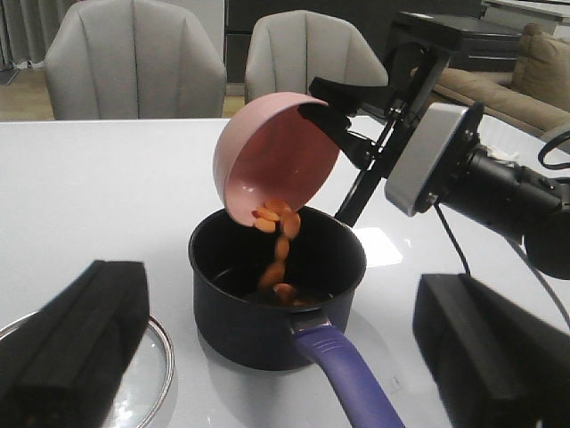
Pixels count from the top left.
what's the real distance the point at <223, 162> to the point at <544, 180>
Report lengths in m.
0.242 metres
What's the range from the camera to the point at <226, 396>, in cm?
37.7 centimetres
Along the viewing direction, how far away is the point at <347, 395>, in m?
0.280 metres
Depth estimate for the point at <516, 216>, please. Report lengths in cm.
31.8 centimetres
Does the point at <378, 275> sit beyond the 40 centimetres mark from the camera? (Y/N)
Y
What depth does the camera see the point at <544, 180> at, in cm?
32.0 centimetres
